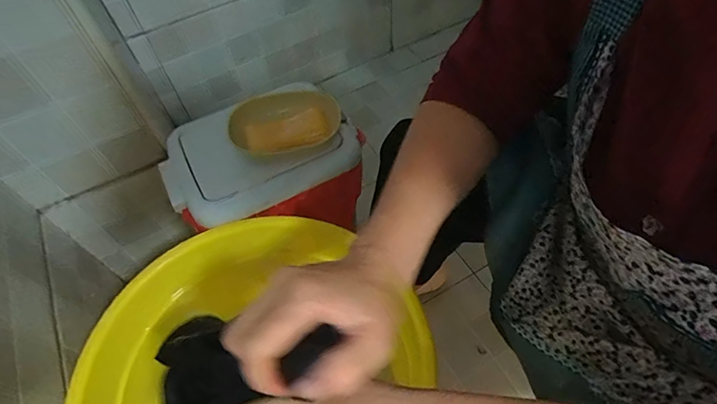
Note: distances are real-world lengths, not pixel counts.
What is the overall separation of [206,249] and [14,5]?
33.5 cm

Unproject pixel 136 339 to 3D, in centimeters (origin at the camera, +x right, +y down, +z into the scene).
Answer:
(-26.8, 16.5, 51.4)

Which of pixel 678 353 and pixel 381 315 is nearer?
pixel 381 315

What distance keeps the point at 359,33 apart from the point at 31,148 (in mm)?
873

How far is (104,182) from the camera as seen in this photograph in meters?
0.655

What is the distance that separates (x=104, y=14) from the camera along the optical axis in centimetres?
82.1

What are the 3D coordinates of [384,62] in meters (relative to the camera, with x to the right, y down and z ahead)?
(0.078, -0.418, 1.283)

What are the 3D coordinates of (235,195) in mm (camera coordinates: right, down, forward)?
(-160, -9, 556)

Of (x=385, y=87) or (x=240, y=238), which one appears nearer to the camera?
(x=240, y=238)

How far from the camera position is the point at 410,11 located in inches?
49.00

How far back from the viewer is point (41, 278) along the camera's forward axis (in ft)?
1.775

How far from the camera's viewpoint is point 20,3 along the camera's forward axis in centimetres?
45.9

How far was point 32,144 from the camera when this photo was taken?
0.551 metres

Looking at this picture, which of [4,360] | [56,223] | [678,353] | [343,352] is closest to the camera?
[343,352]

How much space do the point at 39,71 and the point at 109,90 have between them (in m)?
0.086

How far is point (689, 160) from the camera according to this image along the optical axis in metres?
0.216

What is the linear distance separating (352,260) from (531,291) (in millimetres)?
240

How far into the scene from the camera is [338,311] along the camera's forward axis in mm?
248

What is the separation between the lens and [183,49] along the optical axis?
97.1 centimetres

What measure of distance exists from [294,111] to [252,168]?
115 mm

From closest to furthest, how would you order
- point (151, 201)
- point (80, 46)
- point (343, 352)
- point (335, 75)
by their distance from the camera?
1. point (343, 352)
2. point (80, 46)
3. point (151, 201)
4. point (335, 75)

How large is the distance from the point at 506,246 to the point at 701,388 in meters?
0.184

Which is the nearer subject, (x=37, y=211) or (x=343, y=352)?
(x=343, y=352)
